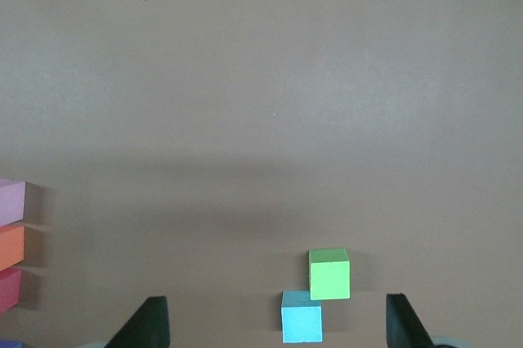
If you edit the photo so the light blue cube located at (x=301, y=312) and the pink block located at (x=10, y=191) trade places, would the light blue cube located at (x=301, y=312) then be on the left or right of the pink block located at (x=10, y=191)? left
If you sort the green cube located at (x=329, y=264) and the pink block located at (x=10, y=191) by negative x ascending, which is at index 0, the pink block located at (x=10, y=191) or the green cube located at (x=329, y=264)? the green cube
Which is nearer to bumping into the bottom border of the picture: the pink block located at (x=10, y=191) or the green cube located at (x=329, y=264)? the green cube
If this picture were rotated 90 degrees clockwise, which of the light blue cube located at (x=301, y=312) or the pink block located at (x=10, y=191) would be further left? the light blue cube
